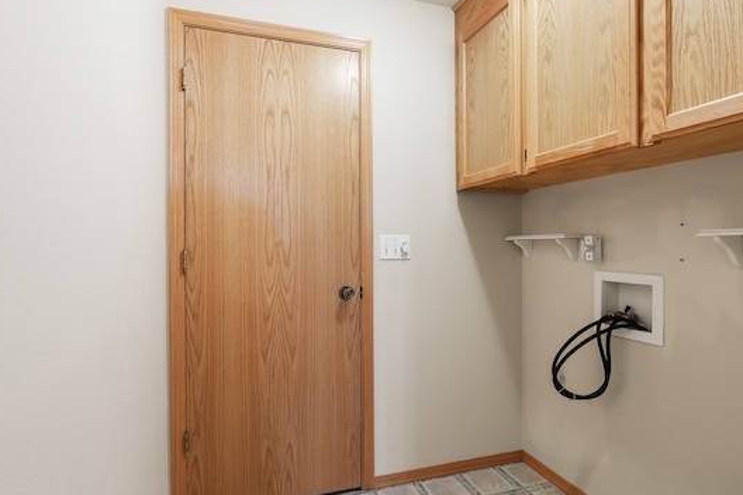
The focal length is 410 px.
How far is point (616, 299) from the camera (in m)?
1.68
